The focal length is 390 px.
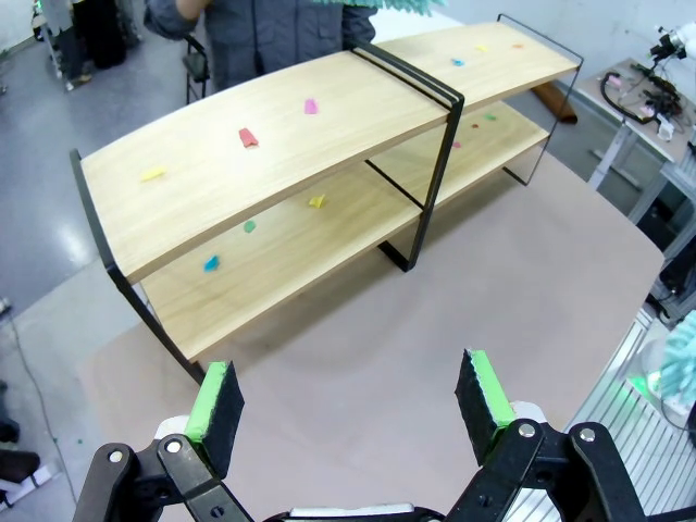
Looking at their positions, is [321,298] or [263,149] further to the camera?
[321,298]

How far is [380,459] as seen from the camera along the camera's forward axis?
530 millimetres

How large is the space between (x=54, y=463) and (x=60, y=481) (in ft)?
0.250

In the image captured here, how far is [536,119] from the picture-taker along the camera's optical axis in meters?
2.608

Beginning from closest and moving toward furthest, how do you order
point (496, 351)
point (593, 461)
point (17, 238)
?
point (593, 461) → point (496, 351) → point (17, 238)

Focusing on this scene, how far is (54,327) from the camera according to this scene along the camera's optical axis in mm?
1447

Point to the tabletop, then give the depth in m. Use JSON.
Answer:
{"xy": [359, 360], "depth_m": 0.618}

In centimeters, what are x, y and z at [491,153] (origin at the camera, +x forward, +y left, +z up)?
(68.2, -26.6, 21.0)

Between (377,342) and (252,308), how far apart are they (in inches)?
9.49

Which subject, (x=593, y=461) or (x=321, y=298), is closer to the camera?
(x=593, y=461)

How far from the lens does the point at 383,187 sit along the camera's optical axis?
2.002ft

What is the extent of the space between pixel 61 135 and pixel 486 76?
3001 mm

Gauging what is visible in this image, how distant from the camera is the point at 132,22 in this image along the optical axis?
296.2 cm

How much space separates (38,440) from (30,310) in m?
0.665

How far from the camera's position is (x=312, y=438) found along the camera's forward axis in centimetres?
54.3

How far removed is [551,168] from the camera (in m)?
0.923

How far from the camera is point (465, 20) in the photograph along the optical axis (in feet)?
9.958

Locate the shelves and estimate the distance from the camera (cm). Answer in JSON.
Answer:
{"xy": [197, 185], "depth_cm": 34.4}

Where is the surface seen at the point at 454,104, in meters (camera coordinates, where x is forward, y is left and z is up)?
(0.424, -0.124, 0.189)
